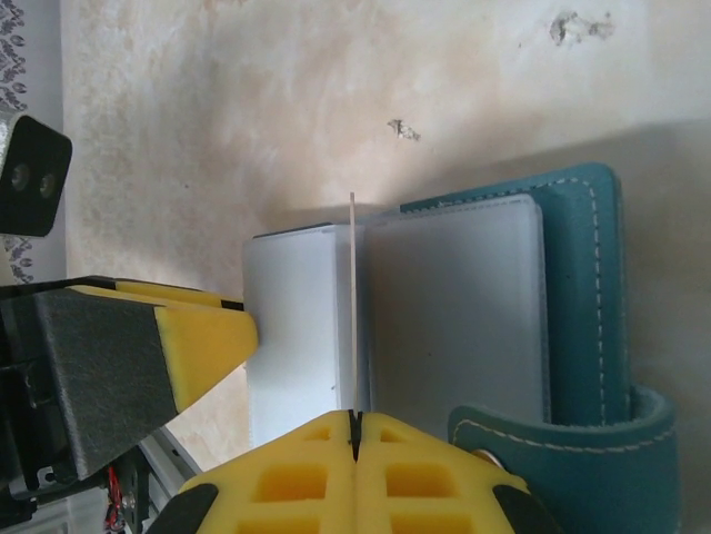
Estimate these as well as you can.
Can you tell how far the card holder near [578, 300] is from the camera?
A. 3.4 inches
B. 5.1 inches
A. 3.4 inches
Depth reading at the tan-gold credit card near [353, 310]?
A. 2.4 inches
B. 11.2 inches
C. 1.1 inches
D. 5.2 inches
D. 5.2 inches
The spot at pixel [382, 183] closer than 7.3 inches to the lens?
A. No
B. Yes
B. Yes
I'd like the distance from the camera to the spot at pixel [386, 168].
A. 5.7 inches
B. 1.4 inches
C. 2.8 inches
A. 5.7 inches
